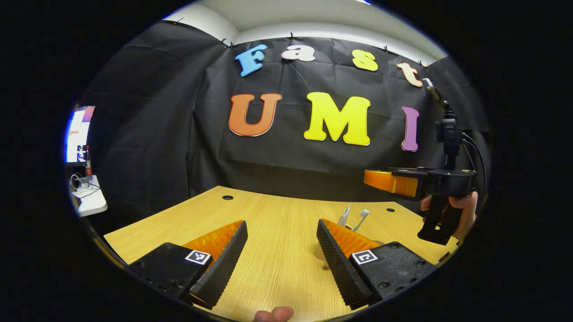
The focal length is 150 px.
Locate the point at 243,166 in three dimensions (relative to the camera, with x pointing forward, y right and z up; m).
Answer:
(0.715, -0.209, -0.012)

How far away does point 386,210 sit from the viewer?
1.694ft

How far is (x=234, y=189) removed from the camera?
66.7 centimetres

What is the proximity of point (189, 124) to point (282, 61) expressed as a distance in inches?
27.76

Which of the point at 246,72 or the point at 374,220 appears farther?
the point at 246,72

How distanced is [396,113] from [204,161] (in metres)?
1.156

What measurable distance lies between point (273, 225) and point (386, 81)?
3.586 ft

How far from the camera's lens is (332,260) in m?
0.082

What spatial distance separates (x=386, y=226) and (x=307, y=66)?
992mm

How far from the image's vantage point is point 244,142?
712 mm

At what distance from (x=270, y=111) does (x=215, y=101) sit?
338 mm

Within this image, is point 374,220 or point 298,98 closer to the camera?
point 374,220

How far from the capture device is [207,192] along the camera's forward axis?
0.562 meters

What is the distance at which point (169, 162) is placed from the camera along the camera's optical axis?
22.18 inches

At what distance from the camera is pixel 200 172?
2.362 feet

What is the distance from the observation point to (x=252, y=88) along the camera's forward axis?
2.302 ft

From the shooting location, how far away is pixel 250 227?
1.192ft

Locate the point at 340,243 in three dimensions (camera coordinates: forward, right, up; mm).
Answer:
(91, 45, -71)

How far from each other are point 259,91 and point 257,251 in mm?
818

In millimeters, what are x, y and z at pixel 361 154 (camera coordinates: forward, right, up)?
(636, 380, 53)

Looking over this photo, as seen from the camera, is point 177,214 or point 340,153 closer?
point 177,214
